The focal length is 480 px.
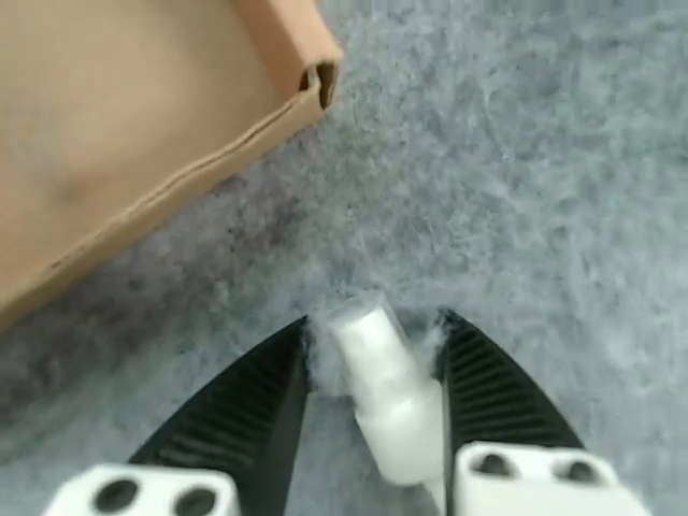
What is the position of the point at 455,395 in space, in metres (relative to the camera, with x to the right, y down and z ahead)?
(0.023, 0.028, 0.099)

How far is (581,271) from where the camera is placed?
0.12 m

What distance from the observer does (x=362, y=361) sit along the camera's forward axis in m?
0.11

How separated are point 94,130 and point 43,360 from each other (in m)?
0.06

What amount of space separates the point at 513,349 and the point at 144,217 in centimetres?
9.3

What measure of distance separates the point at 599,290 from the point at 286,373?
0.08 metres

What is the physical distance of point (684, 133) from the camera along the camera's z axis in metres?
0.12

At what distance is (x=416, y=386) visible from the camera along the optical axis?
11.0 cm

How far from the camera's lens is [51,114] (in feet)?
0.37

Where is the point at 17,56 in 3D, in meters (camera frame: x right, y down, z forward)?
(-0.075, -0.046, 0.111)

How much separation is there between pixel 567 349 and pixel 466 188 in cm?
4.9

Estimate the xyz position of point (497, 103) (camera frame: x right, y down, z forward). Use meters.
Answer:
(0.037, -0.037, 0.116)

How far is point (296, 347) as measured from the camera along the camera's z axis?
118 millimetres

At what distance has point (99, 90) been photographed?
11.3 cm

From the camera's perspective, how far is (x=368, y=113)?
116 mm

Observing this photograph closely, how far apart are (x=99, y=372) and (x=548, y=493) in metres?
0.11

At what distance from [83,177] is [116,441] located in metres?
0.07

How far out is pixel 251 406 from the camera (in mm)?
98
